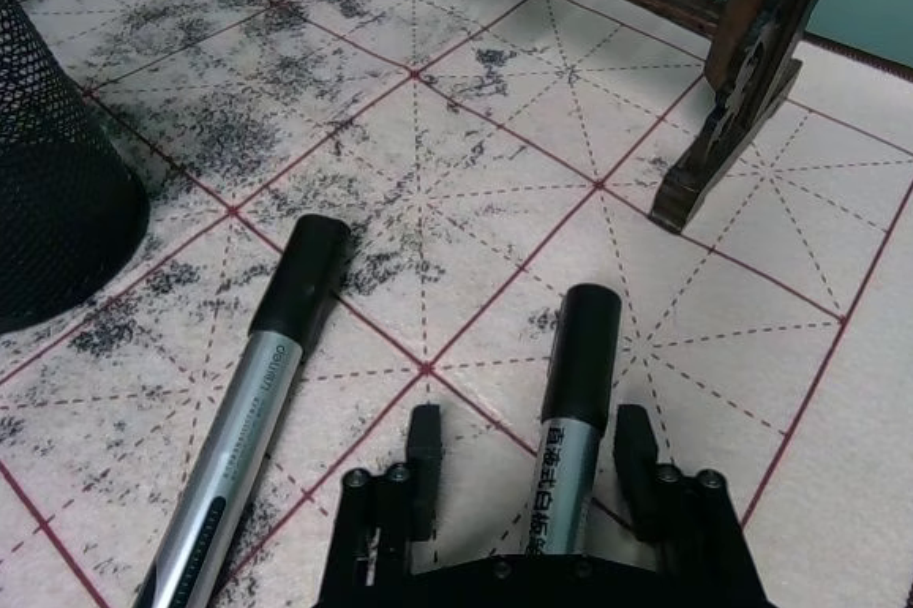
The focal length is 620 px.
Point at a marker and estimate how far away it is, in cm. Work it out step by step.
Location: (299, 299)
Edges: (220, 408), (272, 430)
Span in pixels = √((272 - 220)² + (430 - 408)²) = 56 px
True span ≈ 1.6 cm
Depth = focal length × true span / span in pixels = 620 × 1.6 / 56 = 17.7 cm
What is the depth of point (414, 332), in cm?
20.8
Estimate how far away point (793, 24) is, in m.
0.20
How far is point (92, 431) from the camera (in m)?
0.18
